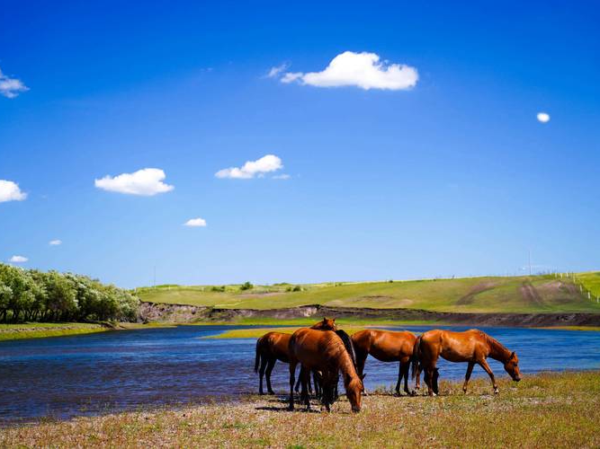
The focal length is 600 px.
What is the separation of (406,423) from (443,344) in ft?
23.6

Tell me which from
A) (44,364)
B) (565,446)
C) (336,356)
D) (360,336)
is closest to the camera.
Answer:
(565,446)

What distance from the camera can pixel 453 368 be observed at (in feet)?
116

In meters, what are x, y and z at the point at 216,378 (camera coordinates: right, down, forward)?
(-4.24, 7.84, 30.41)

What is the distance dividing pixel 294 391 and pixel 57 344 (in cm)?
4653

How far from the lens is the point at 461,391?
2279 centimetres

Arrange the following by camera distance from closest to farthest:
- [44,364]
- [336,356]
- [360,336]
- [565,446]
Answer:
[565,446] → [336,356] → [360,336] → [44,364]

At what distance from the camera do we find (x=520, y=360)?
39.8 m

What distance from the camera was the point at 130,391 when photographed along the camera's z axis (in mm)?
26120

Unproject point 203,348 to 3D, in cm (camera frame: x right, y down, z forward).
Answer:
(-877, 1138, 5467)

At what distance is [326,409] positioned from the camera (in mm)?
18579

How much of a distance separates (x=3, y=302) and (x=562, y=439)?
80672 millimetres

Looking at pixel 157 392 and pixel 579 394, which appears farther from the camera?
pixel 157 392

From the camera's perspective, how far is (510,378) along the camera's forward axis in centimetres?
2765

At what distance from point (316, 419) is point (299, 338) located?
3777 mm

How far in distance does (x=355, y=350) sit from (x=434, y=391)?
343 cm

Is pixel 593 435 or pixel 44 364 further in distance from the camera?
pixel 44 364

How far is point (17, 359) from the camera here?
4355 centimetres

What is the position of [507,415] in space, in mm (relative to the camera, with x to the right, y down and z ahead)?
(5883, 5413, 16764)

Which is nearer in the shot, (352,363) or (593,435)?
(593,435)

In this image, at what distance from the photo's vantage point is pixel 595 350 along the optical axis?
4813 cm

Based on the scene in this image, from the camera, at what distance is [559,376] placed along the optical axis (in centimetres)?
2707

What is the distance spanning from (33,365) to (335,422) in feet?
94.0
